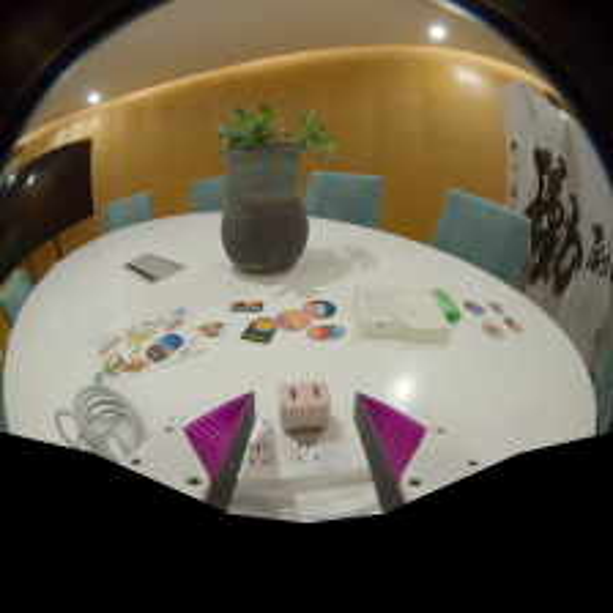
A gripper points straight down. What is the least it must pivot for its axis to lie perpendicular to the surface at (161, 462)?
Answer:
31 degrees
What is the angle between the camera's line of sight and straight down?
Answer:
57 degrees
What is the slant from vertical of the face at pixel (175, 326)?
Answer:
89 degrees
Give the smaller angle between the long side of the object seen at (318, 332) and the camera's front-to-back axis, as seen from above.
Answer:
90 degrees
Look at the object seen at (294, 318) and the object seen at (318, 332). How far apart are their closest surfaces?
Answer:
1.3cm
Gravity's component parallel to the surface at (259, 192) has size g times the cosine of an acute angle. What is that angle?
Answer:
4 degrees
